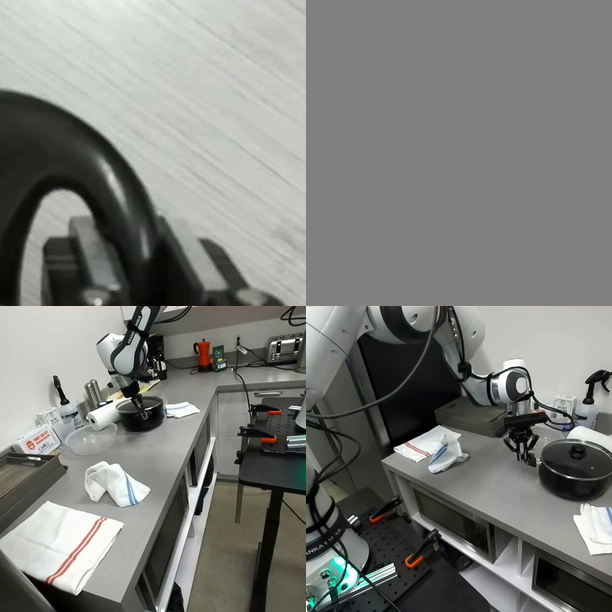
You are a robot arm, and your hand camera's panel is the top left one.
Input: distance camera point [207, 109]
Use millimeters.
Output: 287 millimetres
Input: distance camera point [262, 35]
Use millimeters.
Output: 288 millimetres
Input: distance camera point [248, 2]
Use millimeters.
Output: 287 millimetres
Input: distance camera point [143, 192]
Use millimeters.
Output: 161 millimetres
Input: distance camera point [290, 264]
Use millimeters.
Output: 293 millimetres
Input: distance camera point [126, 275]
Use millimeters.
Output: 150 millimetres
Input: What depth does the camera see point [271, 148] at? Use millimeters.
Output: 290 millimetres
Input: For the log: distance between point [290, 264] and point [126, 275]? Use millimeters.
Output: 154 millimetres
